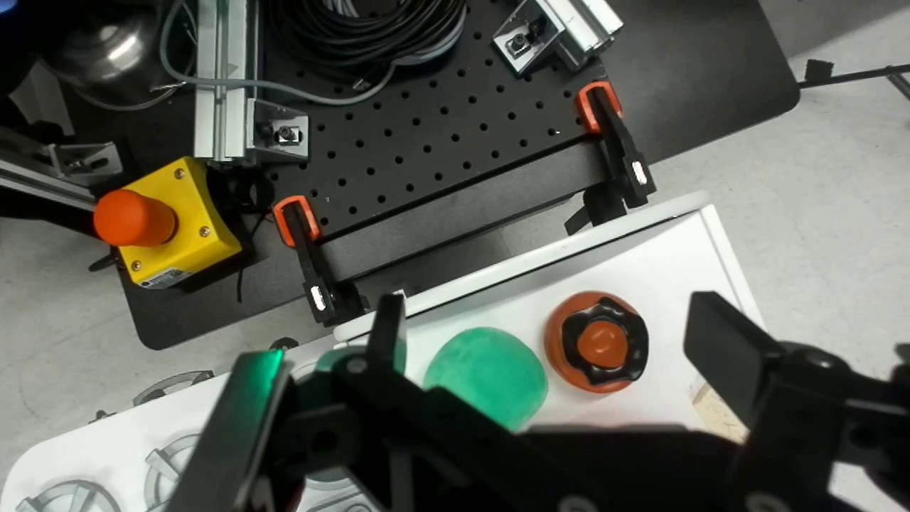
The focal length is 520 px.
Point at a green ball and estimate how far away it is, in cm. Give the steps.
Position in the image: (486, 373)
Endpoints: (441, 347), (545, 399)
Apparent size = √((545 − 441)² + (399 − 347)²) = 116 px
True size ≈ 6.2 cm
Depth = focal length × true size / apparent size = 520 × 6.2 / 116 = 27.8 cm
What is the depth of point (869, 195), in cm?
117.9
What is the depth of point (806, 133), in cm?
119.4
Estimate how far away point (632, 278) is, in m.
0.331
